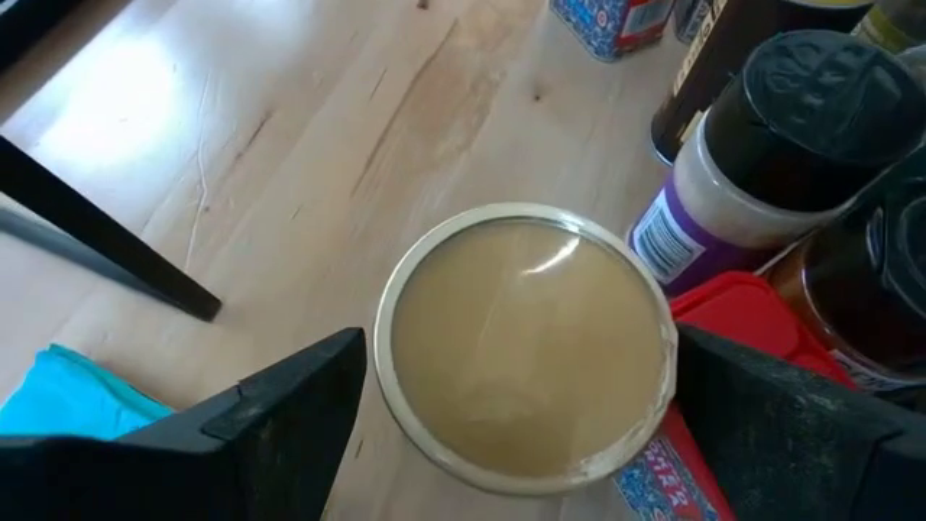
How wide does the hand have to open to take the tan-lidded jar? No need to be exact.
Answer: approximately 58 mm
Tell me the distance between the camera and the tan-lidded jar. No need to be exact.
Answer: approximately 95 mm
